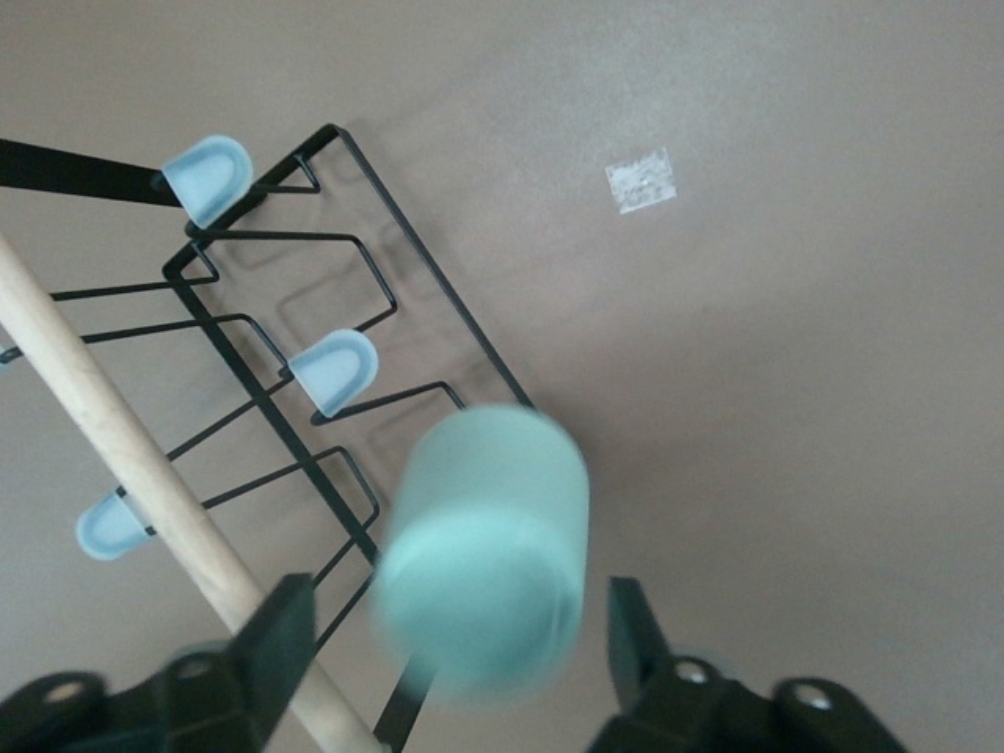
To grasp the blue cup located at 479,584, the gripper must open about 57 millimeters.
